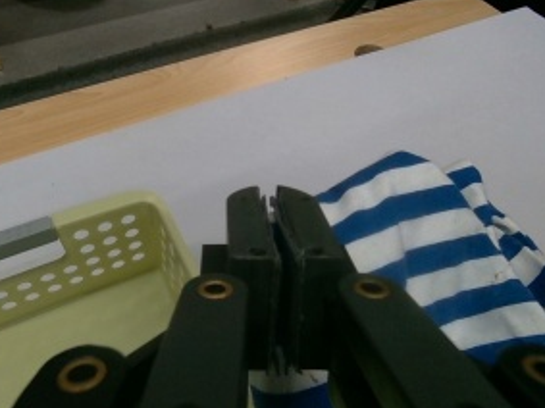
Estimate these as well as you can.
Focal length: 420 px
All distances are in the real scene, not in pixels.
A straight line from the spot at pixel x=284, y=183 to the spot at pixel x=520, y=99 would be 31 cm long.
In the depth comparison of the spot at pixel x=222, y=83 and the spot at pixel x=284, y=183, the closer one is the spot at pixel x=284, y=183.
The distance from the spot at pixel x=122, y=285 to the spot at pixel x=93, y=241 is 6 cm.
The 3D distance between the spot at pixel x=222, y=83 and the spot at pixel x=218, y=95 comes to 2 cm.
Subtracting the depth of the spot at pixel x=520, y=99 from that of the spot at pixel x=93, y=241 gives -24 cm.
